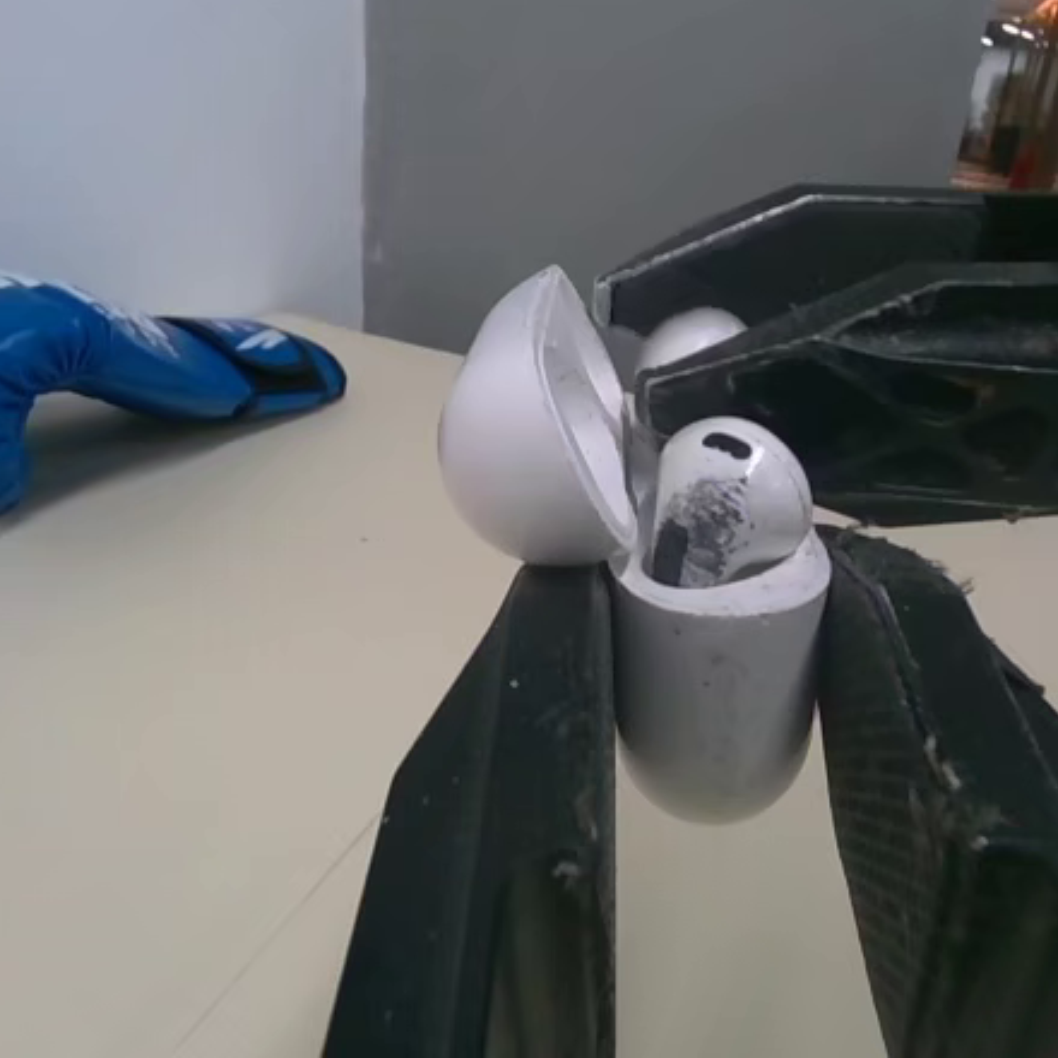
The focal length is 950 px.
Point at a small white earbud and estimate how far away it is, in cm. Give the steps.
Pixel: (734, 491)
Opposite edges: (729, 419), (729, 583)
Size in pixels = 583 - 419 = 164 px
True size ≈ 1.4 cm
Depth = focal length · true size / size in pixels = 950 · 1.4 / 164 = 8.1 cm
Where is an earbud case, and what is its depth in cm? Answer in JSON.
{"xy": [542, 450], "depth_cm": 7.7}
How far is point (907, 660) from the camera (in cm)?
6.9
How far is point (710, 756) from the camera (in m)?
0.083
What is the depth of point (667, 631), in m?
0.078
